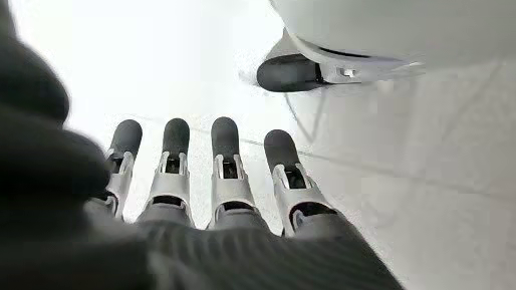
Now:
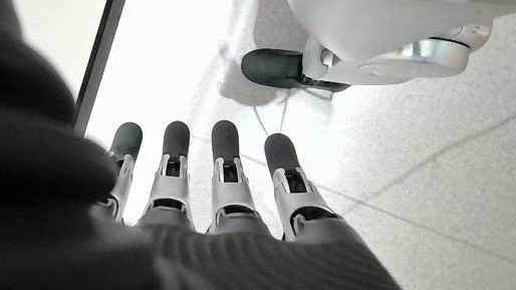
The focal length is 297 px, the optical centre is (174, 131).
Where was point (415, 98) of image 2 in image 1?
[215, 54]
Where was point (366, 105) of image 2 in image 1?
[182, 67]
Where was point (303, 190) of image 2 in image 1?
on the gripper
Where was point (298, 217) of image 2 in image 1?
on the gripper
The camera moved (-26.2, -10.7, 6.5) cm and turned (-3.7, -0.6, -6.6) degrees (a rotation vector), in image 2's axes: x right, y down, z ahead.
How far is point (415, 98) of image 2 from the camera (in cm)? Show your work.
Match in image 1: (215, 54)
Lens distortion: small
Without the rotation = (215, 54) rotated by (3.7, 0.6, 6.6) degrees = (229, 39)
Parallax in x = 229 - 415 = -186 px
Pixels from centre = 229 - 174 = 55 px
Depth = (focal length * move right - pixels from centre * move ahead) / parallax = (297 * (-26.2) - 55 * 6.5) / (-186) = (-7781.4 - 357.5) / (-186) = -8138.9 / (-186) = 43.8 cm
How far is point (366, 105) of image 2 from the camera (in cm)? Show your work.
Match in image 1: (182, 67)
Lens distortion: small
Without the rotation = (182, 67) rotated by (3.7, 0.6, 6.6) degrees = (194, 48)
Parallax in x = 194 - 366 = -172 px
Pixels from centre = 194 - 174 = 20 px
Depth = (focal length * move right - pixels from centre * move ahead) / parallax = (297 * (-26.2) - 20 * 6.5) / (-172) = (-7781.4 - 130) / (-172) = -7911.4 / (-172) = 46.0 cm
